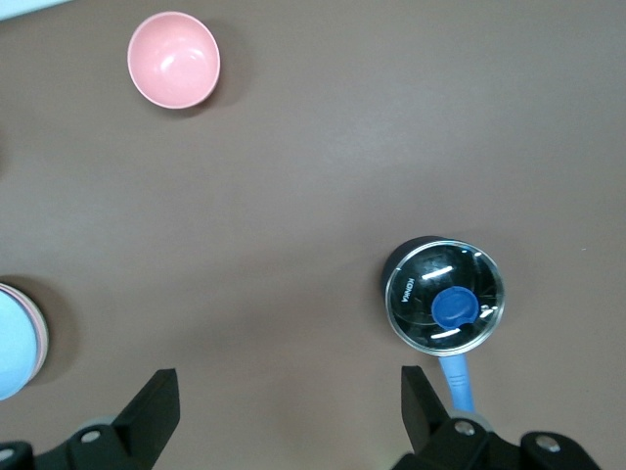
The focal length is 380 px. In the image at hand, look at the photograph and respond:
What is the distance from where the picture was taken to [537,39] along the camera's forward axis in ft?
1.889

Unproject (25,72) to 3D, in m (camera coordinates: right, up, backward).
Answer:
(-0.471, 0.266, -0.610)

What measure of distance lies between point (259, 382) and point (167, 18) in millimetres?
598

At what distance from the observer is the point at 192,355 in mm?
655

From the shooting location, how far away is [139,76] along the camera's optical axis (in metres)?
0.562

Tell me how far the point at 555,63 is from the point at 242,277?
600 millimetres

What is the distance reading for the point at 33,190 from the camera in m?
0.631

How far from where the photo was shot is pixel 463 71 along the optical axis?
23.07 inches

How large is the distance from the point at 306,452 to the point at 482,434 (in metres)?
0.660

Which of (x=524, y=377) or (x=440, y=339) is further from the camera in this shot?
(x=524, y=377)

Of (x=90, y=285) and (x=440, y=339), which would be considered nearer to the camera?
(x=440, y=339)

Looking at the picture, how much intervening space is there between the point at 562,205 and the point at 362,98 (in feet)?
1.198

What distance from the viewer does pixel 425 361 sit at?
0.644m

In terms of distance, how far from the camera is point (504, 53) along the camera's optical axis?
22.84 inches

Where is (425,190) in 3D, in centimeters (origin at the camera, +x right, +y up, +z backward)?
(17.8, 7.4, -60.9)

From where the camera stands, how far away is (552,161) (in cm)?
59.7

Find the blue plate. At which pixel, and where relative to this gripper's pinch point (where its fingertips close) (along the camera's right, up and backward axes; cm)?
(11,341), offset (-49.0, -11.3, -45.4)

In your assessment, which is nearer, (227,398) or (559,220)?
(559,220)
